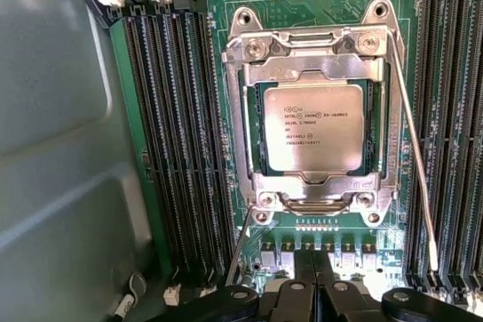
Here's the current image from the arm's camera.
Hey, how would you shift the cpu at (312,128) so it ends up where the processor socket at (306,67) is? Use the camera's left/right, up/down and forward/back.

left: 0.3 centimetres, then up: 2.5 centimetres, then back: 0.8 centimetres

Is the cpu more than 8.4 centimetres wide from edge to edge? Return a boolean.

false

